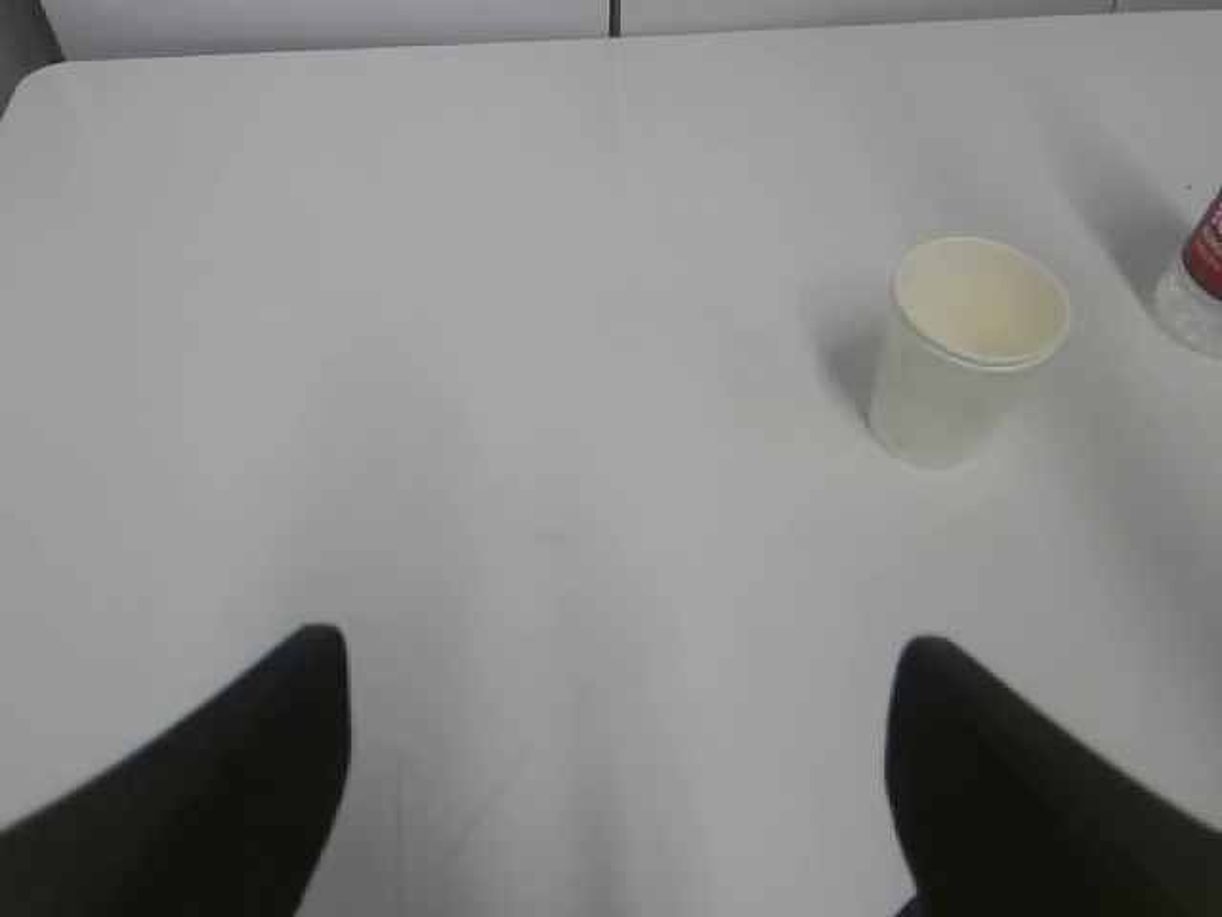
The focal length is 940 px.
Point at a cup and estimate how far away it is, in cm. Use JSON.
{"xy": [978, 319], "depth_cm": 39.8}
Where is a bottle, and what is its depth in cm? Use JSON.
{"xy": [1186, 306], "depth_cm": 46.3}
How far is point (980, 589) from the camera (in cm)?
38.6
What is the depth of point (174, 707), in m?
0.355
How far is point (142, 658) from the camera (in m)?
0.368
